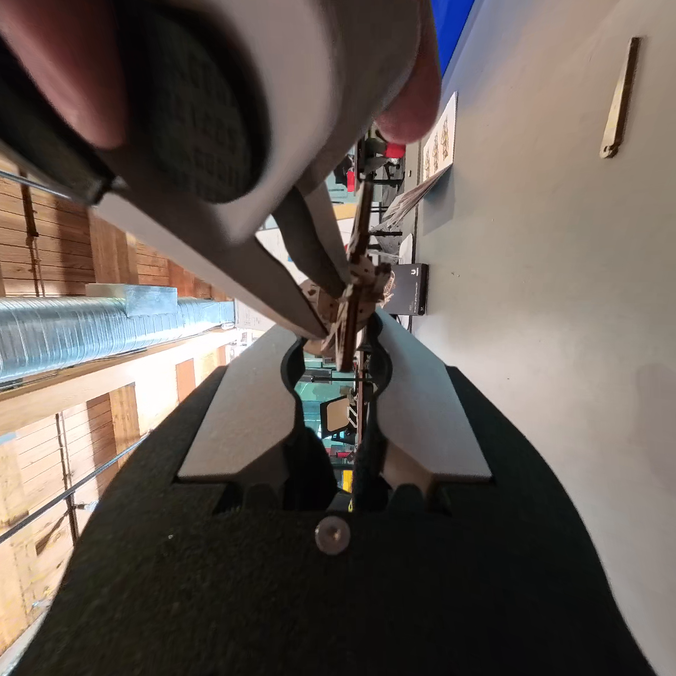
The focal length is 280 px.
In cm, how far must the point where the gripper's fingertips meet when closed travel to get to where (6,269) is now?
339.3

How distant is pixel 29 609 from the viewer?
2198 millimetres

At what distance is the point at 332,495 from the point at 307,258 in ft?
0.329

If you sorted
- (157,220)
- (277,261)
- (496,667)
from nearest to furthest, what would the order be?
1. (496,667)
2. (157,220)
3. (277,261)

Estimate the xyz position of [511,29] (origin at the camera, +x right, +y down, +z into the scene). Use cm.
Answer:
(15.6, -27.9, 25.6)

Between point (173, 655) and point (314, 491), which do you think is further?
point (314, 491)

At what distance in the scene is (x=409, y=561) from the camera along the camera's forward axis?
0.153 feet

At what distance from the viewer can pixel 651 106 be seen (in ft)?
0.439

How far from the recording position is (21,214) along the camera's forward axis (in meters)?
2.332

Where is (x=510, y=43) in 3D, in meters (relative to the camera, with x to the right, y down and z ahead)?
(0.156, -0.267, 0.257)

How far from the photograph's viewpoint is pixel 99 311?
2.104 metres

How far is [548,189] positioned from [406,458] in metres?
0.235

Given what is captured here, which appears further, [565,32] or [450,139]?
[450,139]

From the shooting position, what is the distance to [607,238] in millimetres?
156

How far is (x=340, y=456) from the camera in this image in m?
3.001

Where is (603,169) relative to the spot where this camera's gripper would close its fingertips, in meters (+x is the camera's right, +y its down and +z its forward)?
(0.149, -0.080, 0.006)

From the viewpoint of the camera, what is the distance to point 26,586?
7.108 feet

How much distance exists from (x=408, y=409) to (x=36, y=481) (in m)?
3.786

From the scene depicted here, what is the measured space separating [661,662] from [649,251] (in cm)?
18.5

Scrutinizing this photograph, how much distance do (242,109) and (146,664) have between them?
0.080 m

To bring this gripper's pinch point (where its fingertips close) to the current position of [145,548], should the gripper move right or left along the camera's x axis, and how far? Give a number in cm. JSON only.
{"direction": "left", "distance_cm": 3.5}

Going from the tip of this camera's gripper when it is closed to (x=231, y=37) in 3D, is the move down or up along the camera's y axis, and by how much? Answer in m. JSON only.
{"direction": "up", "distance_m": 0.026}

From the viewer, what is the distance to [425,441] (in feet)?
0.232

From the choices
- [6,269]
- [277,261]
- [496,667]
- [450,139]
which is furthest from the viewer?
[6,269]

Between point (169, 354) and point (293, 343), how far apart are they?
3.832 m

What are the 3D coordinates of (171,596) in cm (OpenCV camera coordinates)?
(-2.5, 3.9, 4.3)

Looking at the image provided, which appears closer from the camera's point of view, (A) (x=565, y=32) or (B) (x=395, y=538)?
(B) (x=395, y=538)
